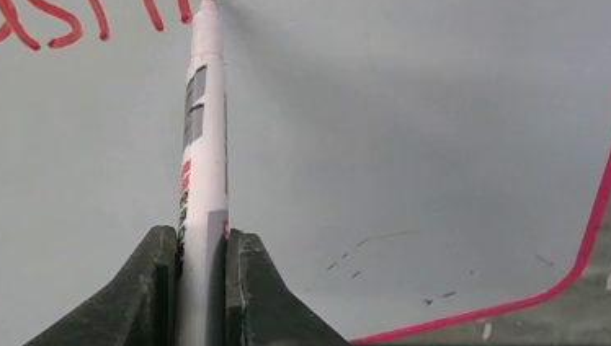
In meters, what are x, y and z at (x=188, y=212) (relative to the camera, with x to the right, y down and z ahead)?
(-0.024, 0.008, 0.144)

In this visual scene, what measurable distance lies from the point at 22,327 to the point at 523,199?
213 millimetres

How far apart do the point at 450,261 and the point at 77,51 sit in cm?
19.0

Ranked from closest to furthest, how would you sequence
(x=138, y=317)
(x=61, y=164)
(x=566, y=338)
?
(x=138, y=317)
(x=61, y=164)
(x=566, y=338)

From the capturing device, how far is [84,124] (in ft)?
0.729

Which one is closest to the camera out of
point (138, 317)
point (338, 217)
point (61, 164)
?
point (138, 317)

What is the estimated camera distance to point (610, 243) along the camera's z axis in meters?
0.392

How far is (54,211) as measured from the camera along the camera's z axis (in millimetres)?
243

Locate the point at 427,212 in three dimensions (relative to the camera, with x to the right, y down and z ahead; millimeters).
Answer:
(48, 16, 294)

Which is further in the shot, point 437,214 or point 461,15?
point 437,214

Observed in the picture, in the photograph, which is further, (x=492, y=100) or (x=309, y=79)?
(x=492, y=100)

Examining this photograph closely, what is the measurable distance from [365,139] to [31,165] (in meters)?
0.116

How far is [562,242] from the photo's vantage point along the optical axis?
0.333 meters

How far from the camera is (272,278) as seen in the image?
0.115 metres

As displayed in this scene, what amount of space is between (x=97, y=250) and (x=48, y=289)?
28 mm

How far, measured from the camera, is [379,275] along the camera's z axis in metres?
0.313

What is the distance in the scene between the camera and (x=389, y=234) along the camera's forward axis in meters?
0.297

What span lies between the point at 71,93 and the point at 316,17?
0.260 feet

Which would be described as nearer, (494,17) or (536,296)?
(494,17)

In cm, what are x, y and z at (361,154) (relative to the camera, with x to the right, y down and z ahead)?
(2.0, -0.7, 26.2)

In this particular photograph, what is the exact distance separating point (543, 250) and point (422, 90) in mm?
124

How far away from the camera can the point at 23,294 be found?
0.871ft

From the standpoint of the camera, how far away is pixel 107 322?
0.095 metres
